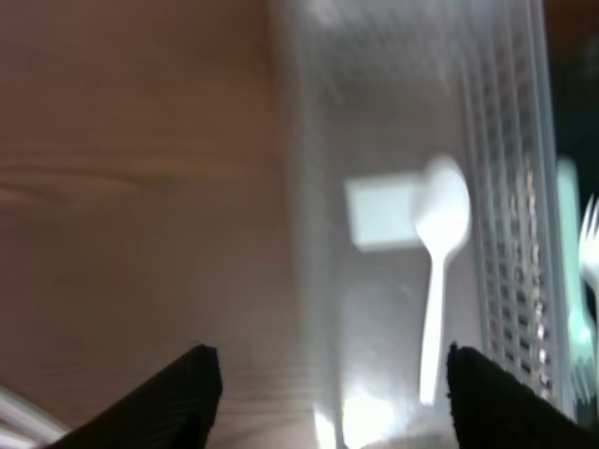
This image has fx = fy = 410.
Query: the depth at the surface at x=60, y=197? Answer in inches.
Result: 11.8
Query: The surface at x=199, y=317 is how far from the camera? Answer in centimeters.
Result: 29.5
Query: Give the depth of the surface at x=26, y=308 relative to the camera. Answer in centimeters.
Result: 30.4
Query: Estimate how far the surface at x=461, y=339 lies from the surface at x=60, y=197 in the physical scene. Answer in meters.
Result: 0.304
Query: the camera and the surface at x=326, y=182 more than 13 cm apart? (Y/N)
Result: Y
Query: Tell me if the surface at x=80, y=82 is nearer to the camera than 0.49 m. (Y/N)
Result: Y
